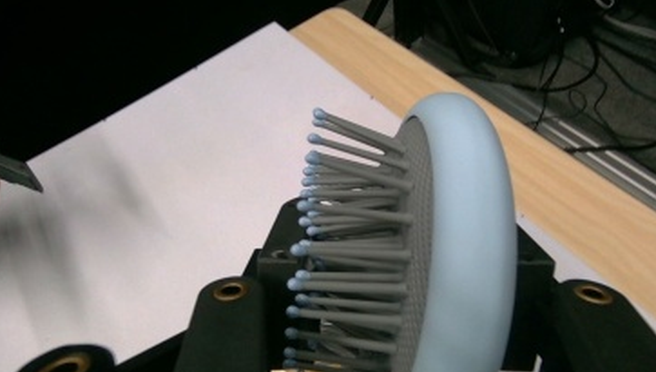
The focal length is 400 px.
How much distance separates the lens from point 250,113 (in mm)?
446

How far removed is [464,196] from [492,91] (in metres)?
1.39

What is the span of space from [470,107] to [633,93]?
149.9 cm

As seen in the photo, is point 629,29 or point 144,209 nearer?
point 144,209

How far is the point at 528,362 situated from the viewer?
7.3cm

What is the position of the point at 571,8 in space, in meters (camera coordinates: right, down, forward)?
(0.781, -0.570, 1.230)

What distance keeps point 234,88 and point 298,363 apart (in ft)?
1.44

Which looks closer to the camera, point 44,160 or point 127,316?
point 127,316

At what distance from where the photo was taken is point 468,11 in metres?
1.30

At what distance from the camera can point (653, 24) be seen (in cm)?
132.7

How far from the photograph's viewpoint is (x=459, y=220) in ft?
0.20

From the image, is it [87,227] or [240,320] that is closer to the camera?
[240,320]

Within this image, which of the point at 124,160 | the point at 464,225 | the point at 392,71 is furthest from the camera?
the point at 392,71

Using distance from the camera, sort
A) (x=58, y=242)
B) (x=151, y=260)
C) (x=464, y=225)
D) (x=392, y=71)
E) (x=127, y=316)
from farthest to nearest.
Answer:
(x=392, y=71) > (x=58, y=242) > (x=151, y=260) > (x=127, y=316) > (x=464, y=225)

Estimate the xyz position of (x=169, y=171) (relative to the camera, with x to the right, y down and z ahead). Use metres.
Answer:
(-0.164, -0.015, 0.417)

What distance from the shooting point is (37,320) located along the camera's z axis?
348 mm

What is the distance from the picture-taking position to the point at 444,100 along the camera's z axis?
0.07m

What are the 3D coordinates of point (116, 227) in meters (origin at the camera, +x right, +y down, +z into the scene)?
(-0.203, 0.040, 0.388)

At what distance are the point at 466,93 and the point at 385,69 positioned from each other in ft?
0.34

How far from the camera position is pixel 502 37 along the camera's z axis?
4.211 feet

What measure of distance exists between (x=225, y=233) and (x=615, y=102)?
1.34 metres

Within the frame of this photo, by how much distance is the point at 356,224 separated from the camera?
79 millimetres

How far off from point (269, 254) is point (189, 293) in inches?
11.40
